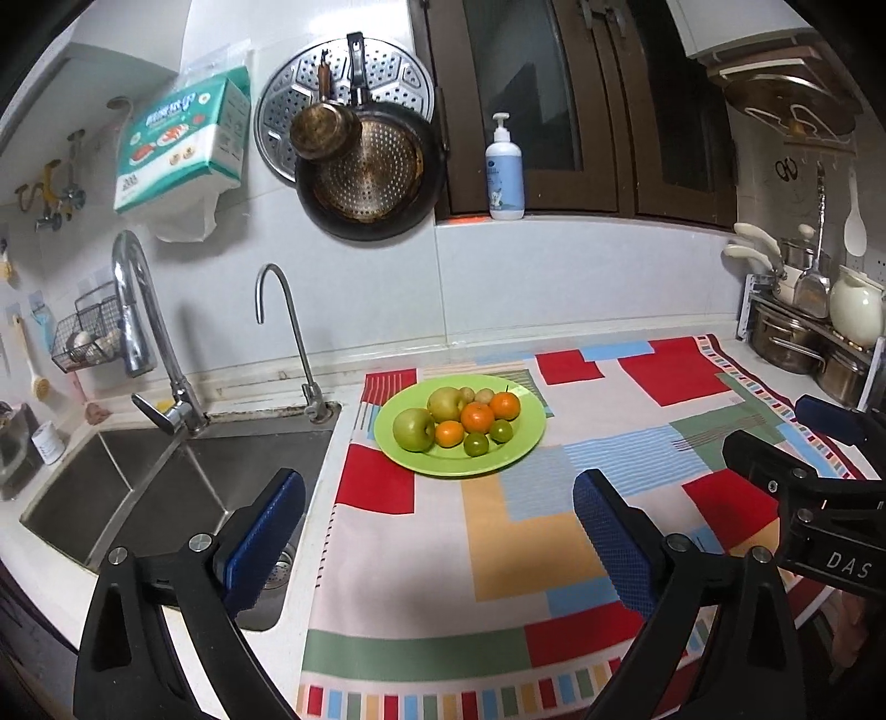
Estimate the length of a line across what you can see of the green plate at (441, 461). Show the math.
Real span ~ 21.6 cm
Edges: (373, 429), (544, 423)
Span in the image = sqrt((544 - 373)**2 + (429 - 423)**2) = 171 px
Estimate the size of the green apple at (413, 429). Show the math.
Real span ~ 4.9 cm
Edges: (413, 408), (413, 451)
Span in the image = 451 - 408 = 43 px
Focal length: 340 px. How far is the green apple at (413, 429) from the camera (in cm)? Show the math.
Depth = focal length * real span / span in the image = 340 * 4.9 / 43 = 38.7 cm
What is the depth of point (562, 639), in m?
0.18
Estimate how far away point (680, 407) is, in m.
0.41
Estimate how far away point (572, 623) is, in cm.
19.5
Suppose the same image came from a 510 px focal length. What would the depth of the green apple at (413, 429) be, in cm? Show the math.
Depth = focal length * real span / span in the image = 510 * 4.9 / 43 = 58.1 cm
